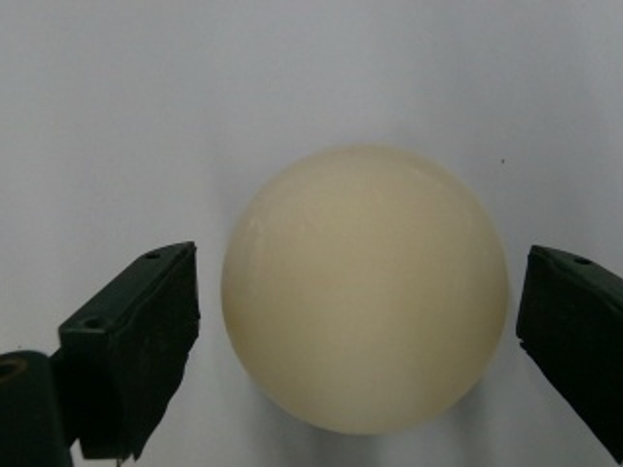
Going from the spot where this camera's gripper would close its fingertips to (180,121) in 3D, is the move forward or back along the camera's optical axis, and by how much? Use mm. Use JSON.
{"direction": "forward", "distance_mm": 21}

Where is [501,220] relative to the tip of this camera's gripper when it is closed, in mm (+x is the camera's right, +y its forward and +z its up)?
(46, 12, 10)

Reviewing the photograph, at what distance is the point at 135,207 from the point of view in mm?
132

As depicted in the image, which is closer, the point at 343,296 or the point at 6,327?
the point at 343,296

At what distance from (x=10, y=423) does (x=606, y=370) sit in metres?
0.085

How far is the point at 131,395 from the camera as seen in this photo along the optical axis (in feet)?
0.199

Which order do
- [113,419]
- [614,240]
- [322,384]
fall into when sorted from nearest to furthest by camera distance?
[113,419]
[322,384]
[614,240]

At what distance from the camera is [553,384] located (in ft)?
0.266

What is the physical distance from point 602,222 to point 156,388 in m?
0.126

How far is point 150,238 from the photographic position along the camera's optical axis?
0.131 meters

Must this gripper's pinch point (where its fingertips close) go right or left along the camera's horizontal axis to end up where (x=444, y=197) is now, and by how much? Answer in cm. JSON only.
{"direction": "right", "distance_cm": 1.9}

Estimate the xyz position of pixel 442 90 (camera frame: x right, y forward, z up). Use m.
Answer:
(0.040, 0.128, 0.044)

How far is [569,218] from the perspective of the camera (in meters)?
0.123

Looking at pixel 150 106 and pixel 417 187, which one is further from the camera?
pixel 150 106

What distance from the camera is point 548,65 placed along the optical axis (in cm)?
12.7

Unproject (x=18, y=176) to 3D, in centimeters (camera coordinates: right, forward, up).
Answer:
(-9.4, 13.6, 1.8)

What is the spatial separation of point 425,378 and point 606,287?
0.037 m

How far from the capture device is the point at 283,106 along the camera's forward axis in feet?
0.431

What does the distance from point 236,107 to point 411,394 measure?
3.79 inches

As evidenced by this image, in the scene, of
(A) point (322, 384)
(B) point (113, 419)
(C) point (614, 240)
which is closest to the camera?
(B) point (113, 419)

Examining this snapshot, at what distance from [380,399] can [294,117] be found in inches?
3.35

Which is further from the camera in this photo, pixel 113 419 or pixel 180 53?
pixel 180 53

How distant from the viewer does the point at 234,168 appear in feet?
0.430

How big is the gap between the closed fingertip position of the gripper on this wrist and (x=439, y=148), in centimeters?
4.5

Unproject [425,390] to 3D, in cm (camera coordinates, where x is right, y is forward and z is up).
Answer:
(2.3, 8.6, -3.2)

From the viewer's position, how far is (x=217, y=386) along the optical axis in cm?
12.7
